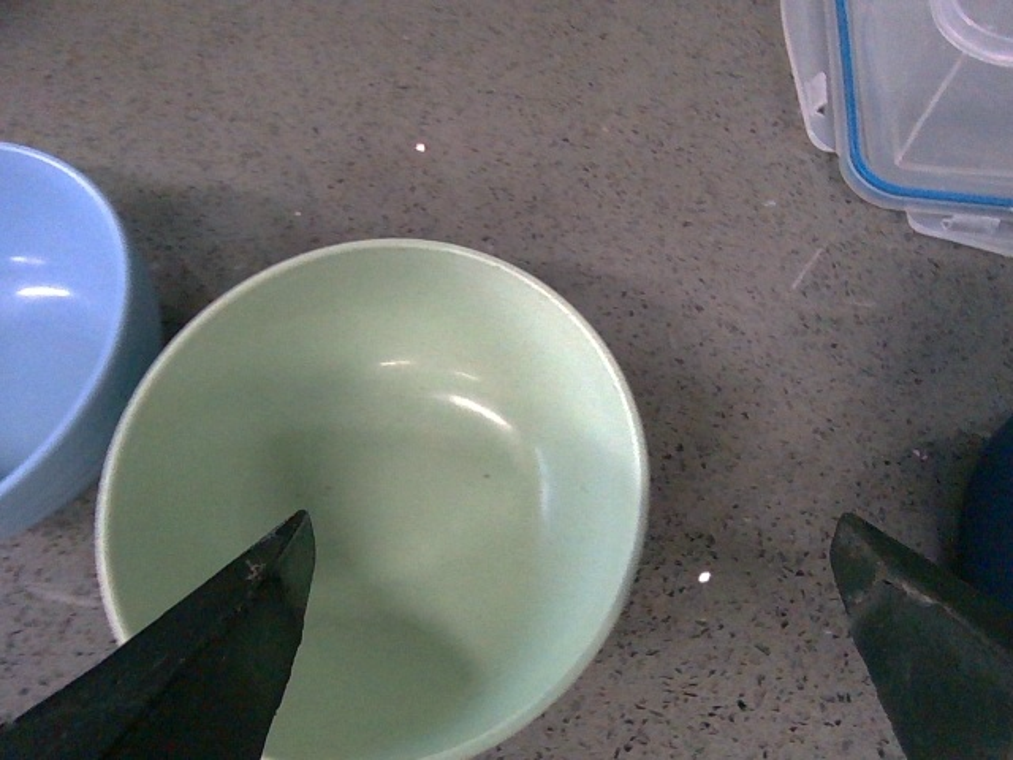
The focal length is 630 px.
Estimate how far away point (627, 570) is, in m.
0.141
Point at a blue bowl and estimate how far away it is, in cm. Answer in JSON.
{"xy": [79, 307], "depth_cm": 23.0}
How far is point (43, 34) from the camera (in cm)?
30.1
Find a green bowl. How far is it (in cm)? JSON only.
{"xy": [405, 391], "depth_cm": 20.7}
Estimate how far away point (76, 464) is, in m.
0.171
